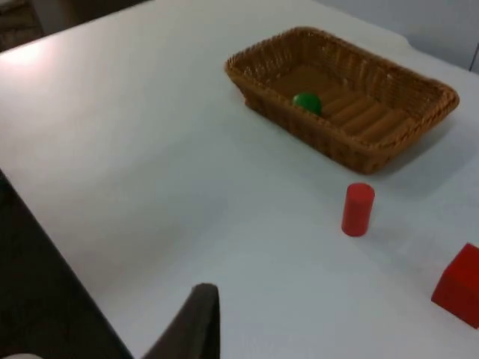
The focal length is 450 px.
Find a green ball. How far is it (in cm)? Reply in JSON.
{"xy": [307, 100], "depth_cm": 62.5}
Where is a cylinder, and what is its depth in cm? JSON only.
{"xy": [360, 194], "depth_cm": 47.3}
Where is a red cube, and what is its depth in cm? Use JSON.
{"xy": [456, 293], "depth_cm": 41.9}
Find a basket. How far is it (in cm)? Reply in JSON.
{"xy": [379, 106], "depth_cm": 67.9}
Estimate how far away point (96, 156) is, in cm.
63.1
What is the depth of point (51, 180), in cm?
59.9
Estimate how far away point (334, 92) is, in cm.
71.2
